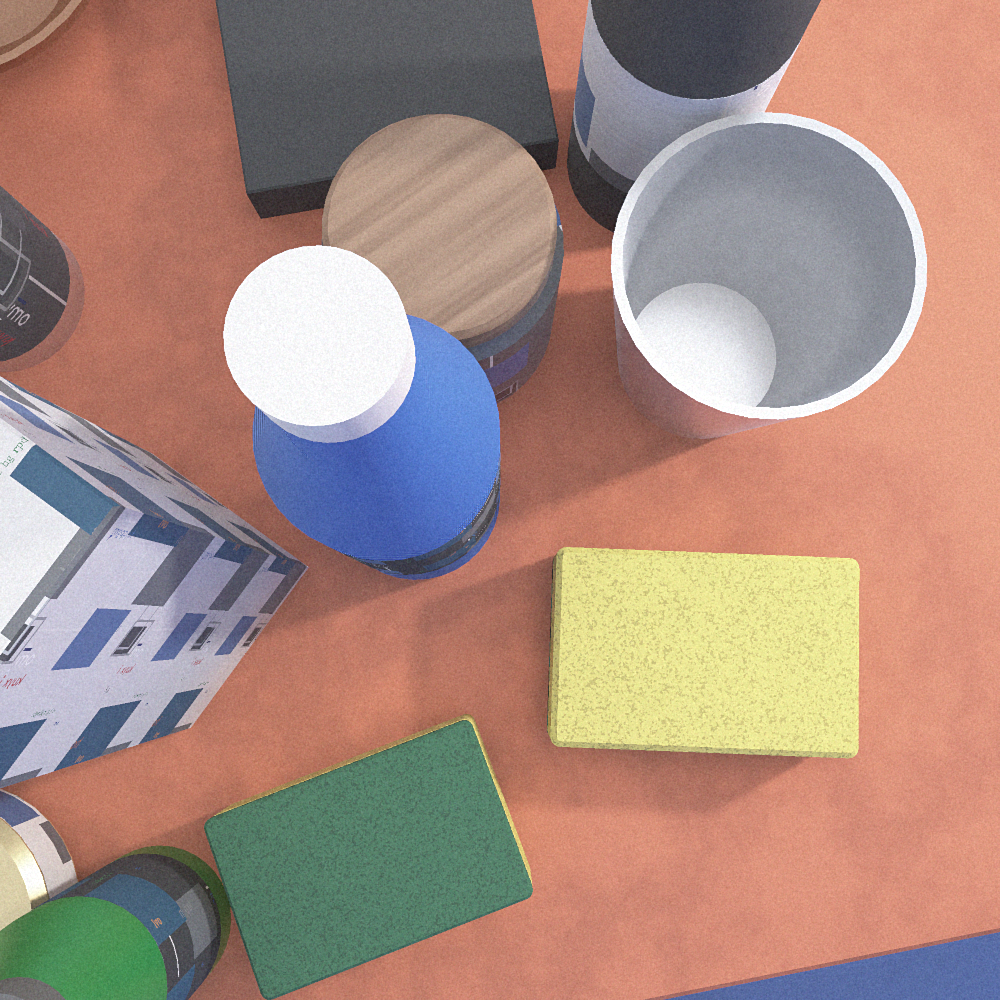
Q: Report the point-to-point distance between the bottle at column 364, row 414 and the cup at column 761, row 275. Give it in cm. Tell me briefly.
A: I get 25cm.
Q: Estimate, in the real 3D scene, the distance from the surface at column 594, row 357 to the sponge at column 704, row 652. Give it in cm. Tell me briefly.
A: About 12cm.
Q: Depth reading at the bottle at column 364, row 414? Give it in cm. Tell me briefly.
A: Maybe 19cm.
